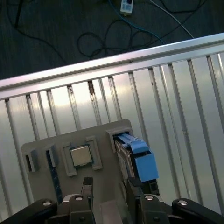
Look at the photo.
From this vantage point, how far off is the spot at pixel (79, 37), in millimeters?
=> 1180 mm.
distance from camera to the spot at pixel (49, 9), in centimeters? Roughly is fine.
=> 116 cm.
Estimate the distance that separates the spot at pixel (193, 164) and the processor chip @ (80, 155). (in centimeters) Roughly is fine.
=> 22 cm.
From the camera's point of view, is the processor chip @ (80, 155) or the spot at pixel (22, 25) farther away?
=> The spot at pixel (22, 25).
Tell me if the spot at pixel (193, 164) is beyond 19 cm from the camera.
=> Yes.
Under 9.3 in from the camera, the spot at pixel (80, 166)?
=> No.
